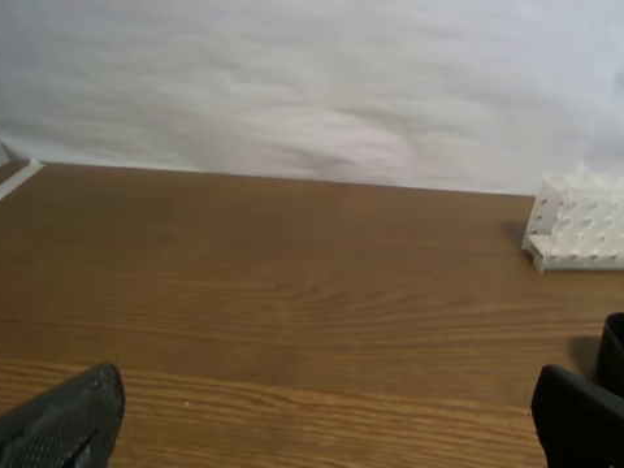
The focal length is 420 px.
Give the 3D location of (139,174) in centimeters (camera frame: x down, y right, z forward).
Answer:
(-9.1, -26.3, 65.2)

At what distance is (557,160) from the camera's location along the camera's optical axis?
581 mm

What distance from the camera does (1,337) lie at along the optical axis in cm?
34.9

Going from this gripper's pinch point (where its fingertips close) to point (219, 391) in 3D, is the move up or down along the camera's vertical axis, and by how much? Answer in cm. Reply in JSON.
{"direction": "down", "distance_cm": 7.8}

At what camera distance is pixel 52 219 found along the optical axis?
52.6 centimetres

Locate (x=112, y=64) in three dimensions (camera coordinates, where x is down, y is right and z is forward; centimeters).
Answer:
(-24.1, -28.3, 60.4)

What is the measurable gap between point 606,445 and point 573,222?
41.4 centimetres

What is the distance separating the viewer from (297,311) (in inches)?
15.00

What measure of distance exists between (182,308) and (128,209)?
22.9 cm

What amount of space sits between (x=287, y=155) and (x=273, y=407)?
16.41 inches

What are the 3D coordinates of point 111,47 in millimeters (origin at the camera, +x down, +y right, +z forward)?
(-260, -279, 593)

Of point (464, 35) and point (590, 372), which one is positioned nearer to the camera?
point (590, 372)

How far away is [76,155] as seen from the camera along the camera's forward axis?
0.68 metres

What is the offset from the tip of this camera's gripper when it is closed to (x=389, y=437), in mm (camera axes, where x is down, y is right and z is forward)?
(97, 47, 175)

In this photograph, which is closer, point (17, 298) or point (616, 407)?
point (616, 407)

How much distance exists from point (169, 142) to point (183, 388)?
44.4cm

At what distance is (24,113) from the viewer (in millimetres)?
657

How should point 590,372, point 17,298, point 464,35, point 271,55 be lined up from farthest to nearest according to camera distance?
point 271,55
point 464,35
point 17,298
point 590,372

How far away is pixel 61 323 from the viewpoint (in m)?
0.36

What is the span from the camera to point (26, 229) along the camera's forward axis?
1.648 ft

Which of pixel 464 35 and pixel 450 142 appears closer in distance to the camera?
pixel 464 35

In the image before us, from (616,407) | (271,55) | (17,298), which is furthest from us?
(271,55)

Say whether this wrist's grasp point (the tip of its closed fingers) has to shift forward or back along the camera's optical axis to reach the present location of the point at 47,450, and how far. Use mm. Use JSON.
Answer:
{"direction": "back", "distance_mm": 20}

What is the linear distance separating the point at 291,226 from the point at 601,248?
0.34 m

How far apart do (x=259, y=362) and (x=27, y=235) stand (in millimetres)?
342

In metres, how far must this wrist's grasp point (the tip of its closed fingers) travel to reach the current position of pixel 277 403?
0.22

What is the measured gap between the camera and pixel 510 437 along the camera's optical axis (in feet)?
0.89
